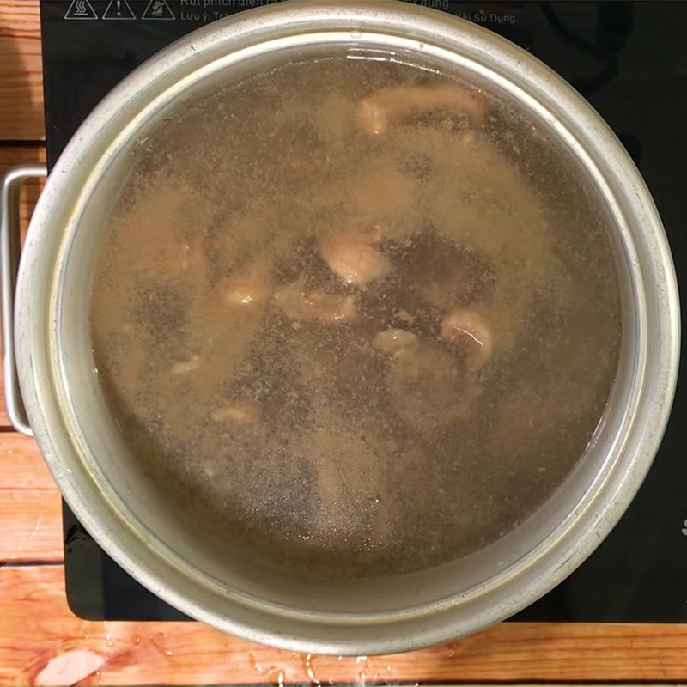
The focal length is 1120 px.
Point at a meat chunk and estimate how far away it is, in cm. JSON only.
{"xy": [416, 105], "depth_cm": 47.3}
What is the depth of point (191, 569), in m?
0.461
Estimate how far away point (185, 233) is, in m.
0.476
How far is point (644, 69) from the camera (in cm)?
51.0
